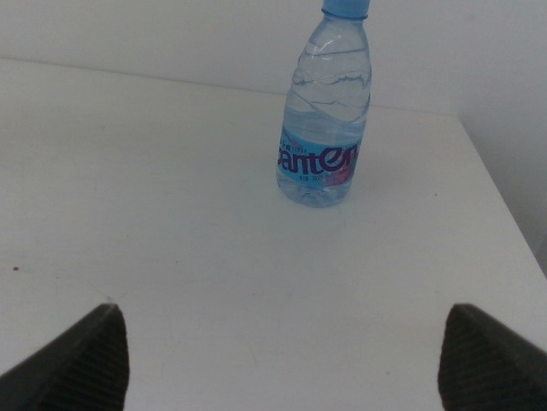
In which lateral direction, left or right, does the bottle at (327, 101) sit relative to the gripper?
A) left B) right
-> B) right
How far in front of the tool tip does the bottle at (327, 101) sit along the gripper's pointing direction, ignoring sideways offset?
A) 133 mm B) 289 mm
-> B) 289 mm
